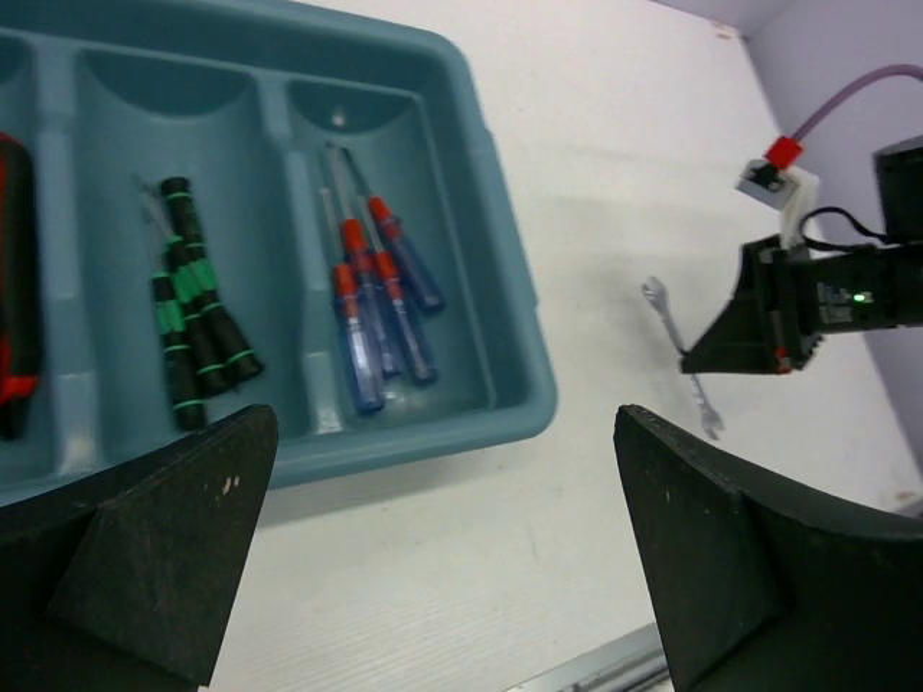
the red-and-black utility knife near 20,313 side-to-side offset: Left: 21 centimetres.
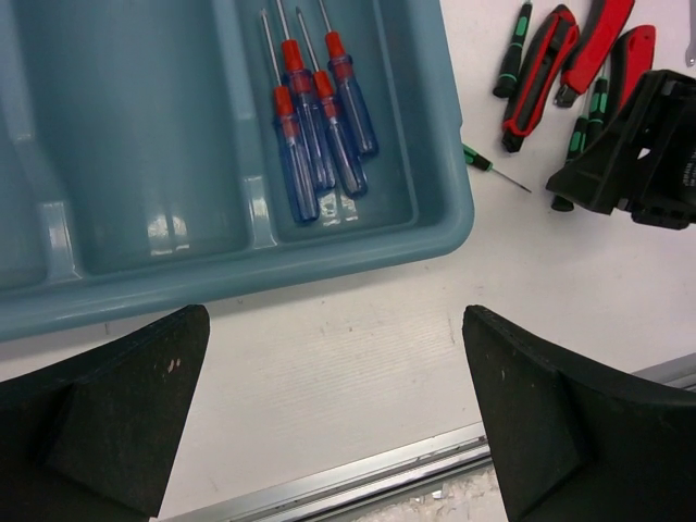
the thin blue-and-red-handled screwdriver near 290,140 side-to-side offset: Left: 4 centimetres.
